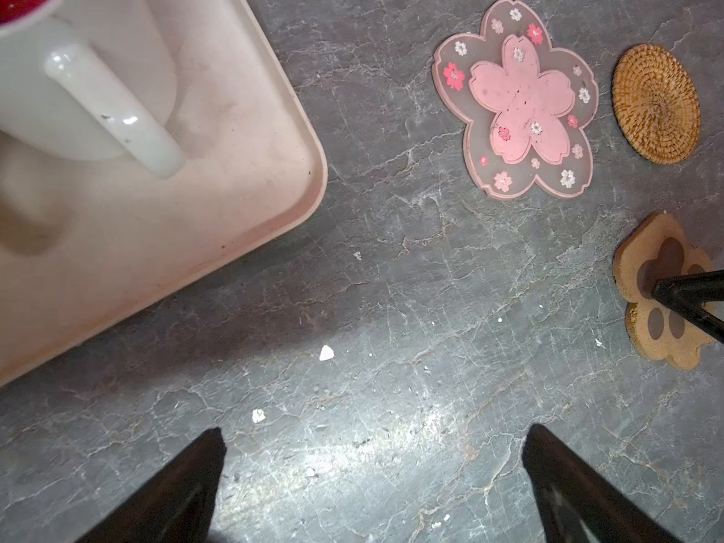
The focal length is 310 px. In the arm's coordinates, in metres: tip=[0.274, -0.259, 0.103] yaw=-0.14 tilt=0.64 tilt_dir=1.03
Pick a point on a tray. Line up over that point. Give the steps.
Tray: at (95, 236)
Going straight down, the gripper lands at: (327, 378)
Error right in the picture: about -0.120 m
Error up in the picture: about 0.074 m
Picture right, in the arm's axes = (cos(yaw), sin(yaw)) = (cos(-0.14), sin(-0.14)) = (0.990, -0.140)
Picture up, in the arm's axes = (-sin(yaw), cos(yaw)) = (0.140, 0.990)
Move = error right * picture right + error up * picture up = -0.120 * (0.990, -0.140) + 0.074 * (0.140, 0.990) = (-0.108, 0.090) m
Target = tip + move = (0.274, -0.259) + (-0.108, 0.090) = (0.166, -0.169) m
Length of the move = sqrt((-0.108)^2 + 0.090^2) = 0.141 m
Already lined up (within 0.02 m)? 0.141 >= 0.02, so no
